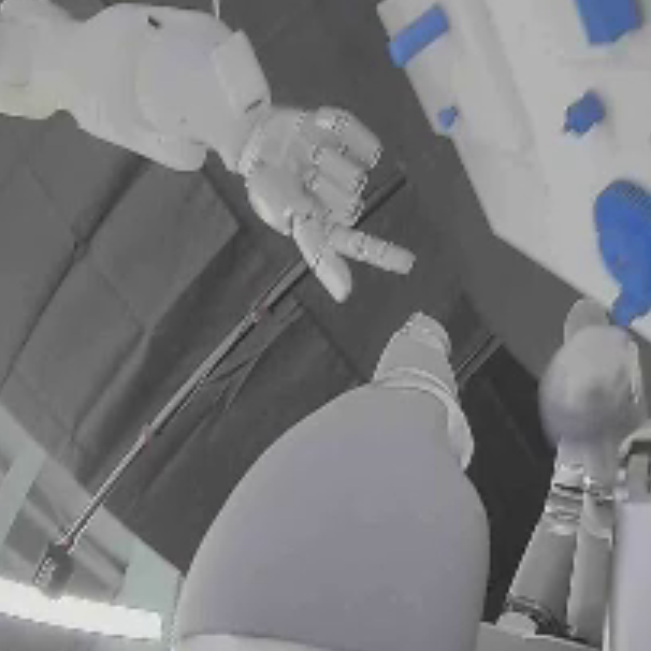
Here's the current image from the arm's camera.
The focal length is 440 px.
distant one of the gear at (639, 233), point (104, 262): point (104, 262)
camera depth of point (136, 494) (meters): 1.26
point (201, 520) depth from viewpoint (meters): 1.28
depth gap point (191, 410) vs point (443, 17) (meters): 0.92
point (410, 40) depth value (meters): 0.27
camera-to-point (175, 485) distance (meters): 1.25
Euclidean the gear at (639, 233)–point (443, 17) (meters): 0.18
